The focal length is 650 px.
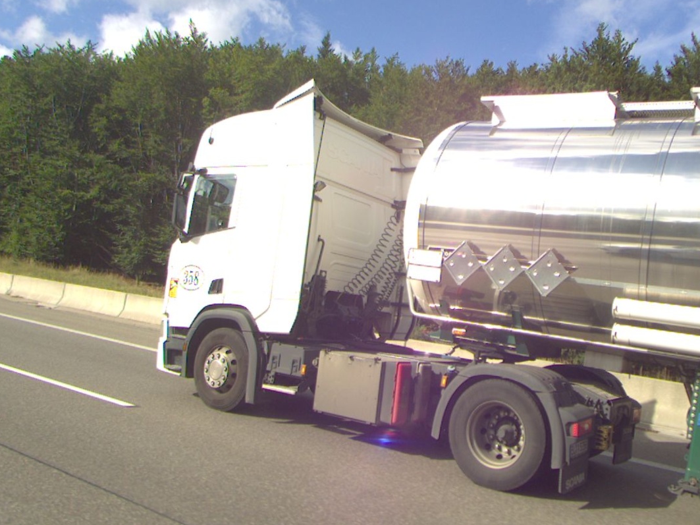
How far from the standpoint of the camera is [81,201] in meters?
62.7

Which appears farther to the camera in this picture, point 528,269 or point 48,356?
point 48,356

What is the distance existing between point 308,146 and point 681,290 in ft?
14.3

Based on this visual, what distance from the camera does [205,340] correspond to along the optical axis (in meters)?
8.23

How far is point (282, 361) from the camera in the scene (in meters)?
7.43

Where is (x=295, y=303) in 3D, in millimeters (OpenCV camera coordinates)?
(-594, 453, 7376)

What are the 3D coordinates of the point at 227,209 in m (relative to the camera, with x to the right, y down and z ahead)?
(-1.42, -0.59, 7.98)

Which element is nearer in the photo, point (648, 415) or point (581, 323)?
point (648, 415)

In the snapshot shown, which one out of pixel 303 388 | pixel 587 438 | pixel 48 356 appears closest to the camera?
pixel 587 438

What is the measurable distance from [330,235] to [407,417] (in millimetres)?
2114

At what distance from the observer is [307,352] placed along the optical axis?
7125 millimetres

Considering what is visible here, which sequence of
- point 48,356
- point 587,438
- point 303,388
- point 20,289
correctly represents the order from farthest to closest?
1. point 20,289
2. point 48,356
3. point 303,388
4. point 587,438

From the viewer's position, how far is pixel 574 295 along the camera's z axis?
5.63 metres

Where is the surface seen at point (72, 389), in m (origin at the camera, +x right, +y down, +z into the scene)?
(-3.38, 1.52, 8.38)

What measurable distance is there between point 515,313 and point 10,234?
76.0m

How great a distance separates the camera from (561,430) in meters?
5.64

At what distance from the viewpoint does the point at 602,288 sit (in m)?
5.39

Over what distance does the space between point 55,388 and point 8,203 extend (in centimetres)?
6613

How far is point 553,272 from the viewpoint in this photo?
5700 millimetres

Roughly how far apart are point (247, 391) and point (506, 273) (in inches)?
137

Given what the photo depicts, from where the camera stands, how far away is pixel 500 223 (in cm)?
598

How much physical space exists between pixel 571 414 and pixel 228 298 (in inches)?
189

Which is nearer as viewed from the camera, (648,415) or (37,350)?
(648,415)
